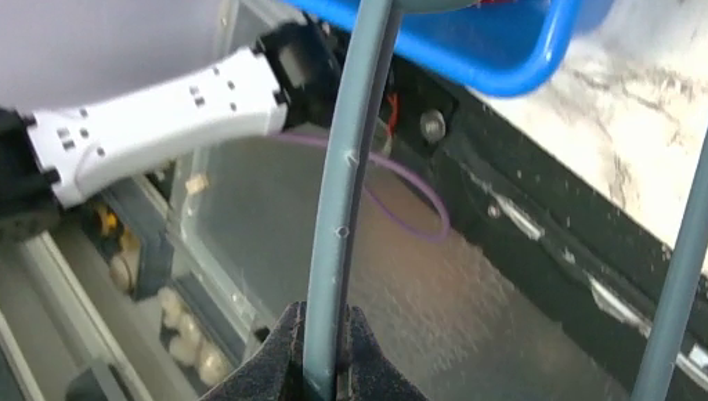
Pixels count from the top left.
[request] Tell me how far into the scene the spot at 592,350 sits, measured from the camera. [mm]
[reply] That's 519 mm.
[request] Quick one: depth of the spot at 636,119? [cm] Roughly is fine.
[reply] Maybe 45 cm.
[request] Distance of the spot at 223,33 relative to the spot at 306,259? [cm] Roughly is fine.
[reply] approx 32 cm
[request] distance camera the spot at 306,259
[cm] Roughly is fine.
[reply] Depth: 80 cm.
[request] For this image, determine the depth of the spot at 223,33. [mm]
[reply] Somewhere near 818 mm.
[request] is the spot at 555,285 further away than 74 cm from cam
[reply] no
